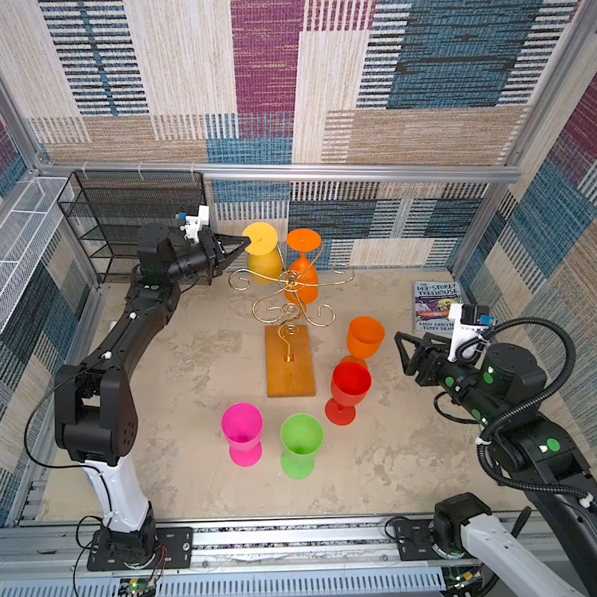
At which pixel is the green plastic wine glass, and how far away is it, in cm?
(302, 436), 81.1 cm
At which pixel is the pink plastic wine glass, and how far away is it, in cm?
(242, 423), 81.1 cm
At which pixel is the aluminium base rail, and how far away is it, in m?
(343, 559), 0.742 m
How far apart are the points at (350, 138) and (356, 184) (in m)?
0.142
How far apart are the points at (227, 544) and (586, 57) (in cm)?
122.7
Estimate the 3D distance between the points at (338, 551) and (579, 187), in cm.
89.0
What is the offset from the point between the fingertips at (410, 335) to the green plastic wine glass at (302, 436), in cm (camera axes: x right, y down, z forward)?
-18.4, 22.5, 12.1
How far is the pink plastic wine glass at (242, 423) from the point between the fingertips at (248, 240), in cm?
38.8
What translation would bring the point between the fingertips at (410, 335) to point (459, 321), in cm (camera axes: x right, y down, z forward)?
3.4, -2.9, -10.6
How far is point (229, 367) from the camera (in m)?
1.019
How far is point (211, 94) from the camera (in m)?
0.838
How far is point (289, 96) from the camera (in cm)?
84.6
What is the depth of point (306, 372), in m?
0.985
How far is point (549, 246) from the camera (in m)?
0.868
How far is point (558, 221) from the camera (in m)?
0.840
